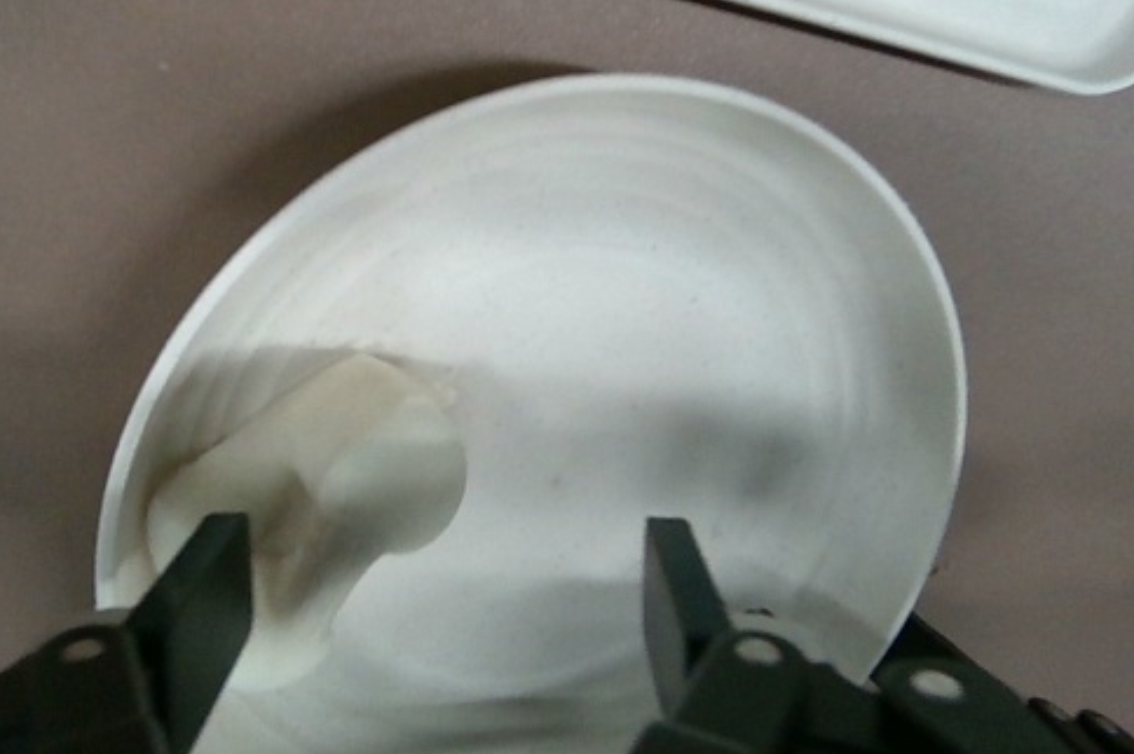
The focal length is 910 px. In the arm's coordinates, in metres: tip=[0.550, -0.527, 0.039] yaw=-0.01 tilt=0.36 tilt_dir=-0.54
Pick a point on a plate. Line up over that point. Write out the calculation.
Plate: pixel (673, 305)
Going straight down, the gripper lands at: (424, 542)
Error right in the image ≈ 0.065 m
Error up in the image ≈ 0.035 m
Image right, in the arm's axes = (cos(yaw), sin(yaw)) = (cos(-0.01), sin(-0.01)) = (1.000, -0.010)
Image up, in the arm's axes = (-sin(yaw), cos(yaw)) = (0.010, 1.000)
Move = error right × image right + error up × image up = 0.065 × (1.000, -0.010) + 0.035 × (0.010, 1.000) = (0.065, 0.034) m
Target = tip + move = (0.550, -0.527) + (0.065, 0.034) = (0.615, -0.493) m
Length of the move = √(0.065² + 0.034²) = 0.073 m
Lined up before moving (within 0.02 m)? 0.073 ≥ 0.02, so no
